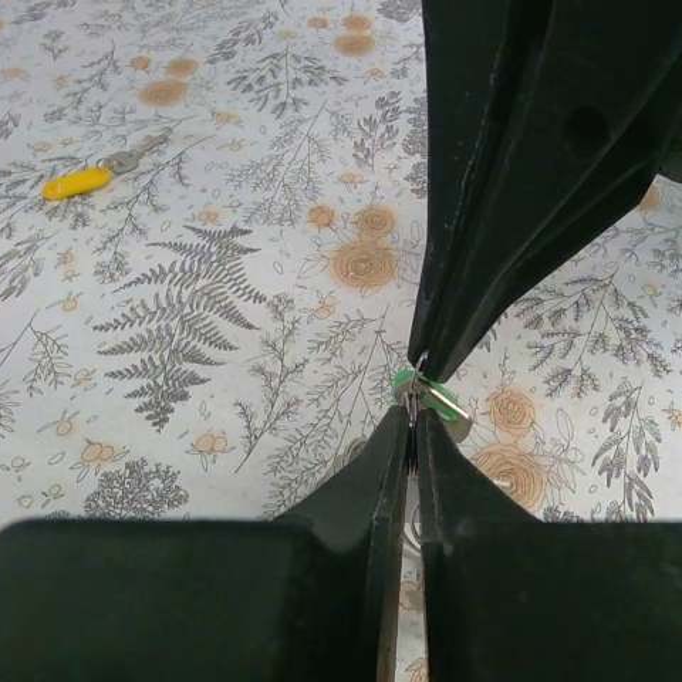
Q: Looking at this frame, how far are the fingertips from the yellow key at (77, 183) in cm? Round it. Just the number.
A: 38
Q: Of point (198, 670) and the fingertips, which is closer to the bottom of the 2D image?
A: point (198, 670)
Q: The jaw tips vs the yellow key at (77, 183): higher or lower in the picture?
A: lower
